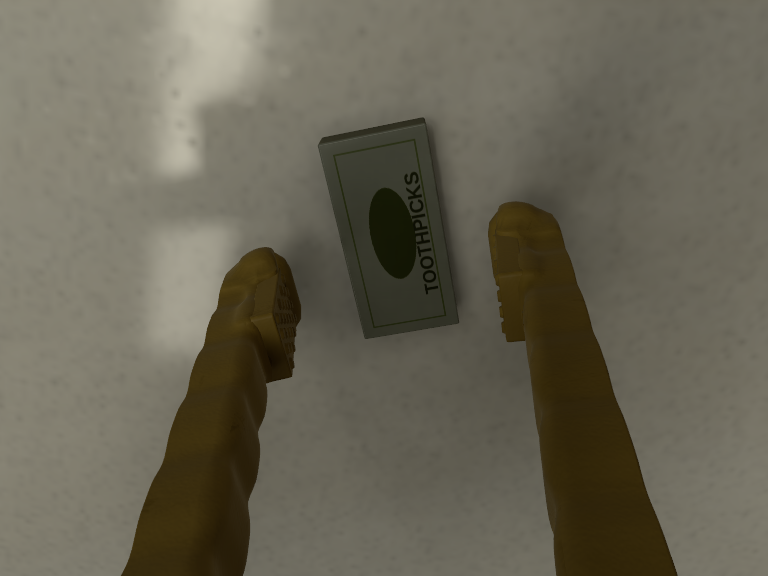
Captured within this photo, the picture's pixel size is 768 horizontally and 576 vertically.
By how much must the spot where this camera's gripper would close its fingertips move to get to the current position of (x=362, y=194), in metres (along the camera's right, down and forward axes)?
(-0.009, -0.023, 0.008)

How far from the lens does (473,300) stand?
0.680 ft

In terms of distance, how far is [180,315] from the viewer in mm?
211

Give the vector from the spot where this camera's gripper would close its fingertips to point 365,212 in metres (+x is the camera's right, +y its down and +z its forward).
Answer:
(-0.008, -0.017, 0.010)

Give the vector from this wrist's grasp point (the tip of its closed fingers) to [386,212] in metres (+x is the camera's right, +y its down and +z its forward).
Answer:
(-0.001, -0.017, 0.010)

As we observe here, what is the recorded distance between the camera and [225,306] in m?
0.15

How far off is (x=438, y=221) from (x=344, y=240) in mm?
30

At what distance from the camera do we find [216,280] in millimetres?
206

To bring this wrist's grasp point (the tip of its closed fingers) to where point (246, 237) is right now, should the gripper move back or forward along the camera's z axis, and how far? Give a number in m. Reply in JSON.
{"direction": "forward", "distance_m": 0.026}

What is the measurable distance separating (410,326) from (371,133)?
64 mm

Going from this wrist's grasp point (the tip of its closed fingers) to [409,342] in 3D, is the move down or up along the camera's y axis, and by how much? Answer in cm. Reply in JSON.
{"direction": "down", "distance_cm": 2.5}

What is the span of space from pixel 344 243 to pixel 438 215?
3.0 cm

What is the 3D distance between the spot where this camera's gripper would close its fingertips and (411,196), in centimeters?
2.4

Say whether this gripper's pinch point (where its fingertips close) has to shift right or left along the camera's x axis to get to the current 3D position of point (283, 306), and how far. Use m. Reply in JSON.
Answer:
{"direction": "left", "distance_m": 0.028}

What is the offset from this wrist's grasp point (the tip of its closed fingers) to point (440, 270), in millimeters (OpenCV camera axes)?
(16, 0, 17)

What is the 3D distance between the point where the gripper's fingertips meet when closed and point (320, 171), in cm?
4.1

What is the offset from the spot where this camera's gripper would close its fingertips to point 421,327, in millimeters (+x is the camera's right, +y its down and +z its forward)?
(10, 19, 26)

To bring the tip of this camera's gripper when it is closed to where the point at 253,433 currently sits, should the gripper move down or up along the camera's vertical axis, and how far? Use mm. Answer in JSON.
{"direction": "down", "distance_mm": 33}

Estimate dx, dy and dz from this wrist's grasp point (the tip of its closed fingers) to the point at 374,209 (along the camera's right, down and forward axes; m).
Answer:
(-0.005, -0.018, 0.009)

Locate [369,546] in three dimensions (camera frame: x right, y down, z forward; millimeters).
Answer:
(-6, 109, 256)
